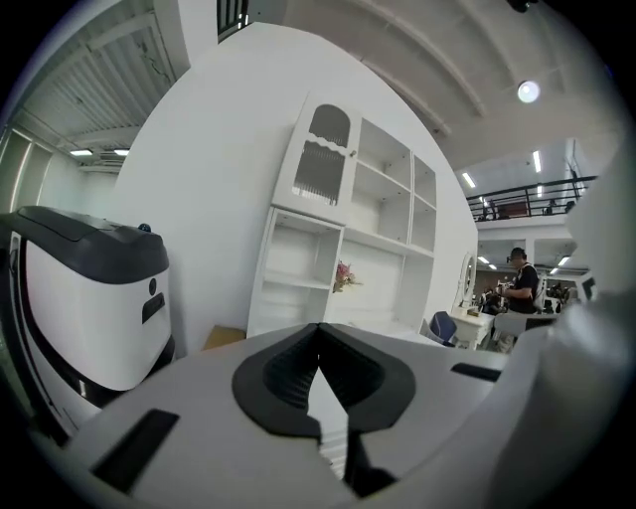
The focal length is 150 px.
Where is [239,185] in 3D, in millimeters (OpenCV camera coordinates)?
(-380, -339, 662)

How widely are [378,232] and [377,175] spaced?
1.264 ft

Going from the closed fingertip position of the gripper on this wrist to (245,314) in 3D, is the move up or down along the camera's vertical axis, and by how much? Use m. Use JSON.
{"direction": "down", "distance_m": 0.256}

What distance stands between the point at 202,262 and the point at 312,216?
568mm

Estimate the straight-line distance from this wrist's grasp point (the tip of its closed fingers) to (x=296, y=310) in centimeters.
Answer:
71.2

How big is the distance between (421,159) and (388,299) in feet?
3.299

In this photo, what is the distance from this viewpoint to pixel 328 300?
575mm

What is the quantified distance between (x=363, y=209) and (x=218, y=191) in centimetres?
82.9

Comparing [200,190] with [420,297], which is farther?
[420,297]

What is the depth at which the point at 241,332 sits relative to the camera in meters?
0.651

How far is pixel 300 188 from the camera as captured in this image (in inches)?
20.27

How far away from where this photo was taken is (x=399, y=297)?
101.4cm

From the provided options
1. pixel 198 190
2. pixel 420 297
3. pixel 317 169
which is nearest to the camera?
pixel 317 169

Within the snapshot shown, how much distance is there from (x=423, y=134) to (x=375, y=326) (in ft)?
6.526

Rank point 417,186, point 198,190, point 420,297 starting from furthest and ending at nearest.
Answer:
1. point 417,186
2. point 420,297
3. point 198,190

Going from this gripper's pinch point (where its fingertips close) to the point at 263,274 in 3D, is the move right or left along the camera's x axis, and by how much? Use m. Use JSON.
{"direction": "left", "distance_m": 0.189}

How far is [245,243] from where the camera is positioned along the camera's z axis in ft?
2.248

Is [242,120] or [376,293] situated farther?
[376,293]

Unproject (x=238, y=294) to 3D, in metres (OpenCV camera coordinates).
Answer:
(-0.386, 0.203, 0.677)

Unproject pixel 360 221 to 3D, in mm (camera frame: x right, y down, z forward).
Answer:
(272, -203, 909)

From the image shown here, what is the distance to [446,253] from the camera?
4.329 feet

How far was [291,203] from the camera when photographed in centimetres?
50.3

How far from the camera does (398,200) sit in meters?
0.810

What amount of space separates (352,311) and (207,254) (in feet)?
2.879

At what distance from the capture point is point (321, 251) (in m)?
0.745

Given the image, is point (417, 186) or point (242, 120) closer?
point (242, 120)

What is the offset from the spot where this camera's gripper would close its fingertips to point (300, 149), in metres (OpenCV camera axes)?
(-0.070, -0.454, 0.401)
